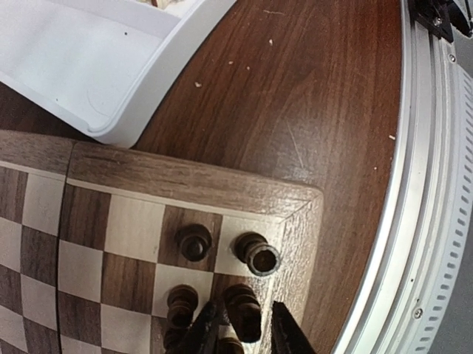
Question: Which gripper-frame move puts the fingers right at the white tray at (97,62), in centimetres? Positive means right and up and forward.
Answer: (-10.2, 10.7, 9.6)

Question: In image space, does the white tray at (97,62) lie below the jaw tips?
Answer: no

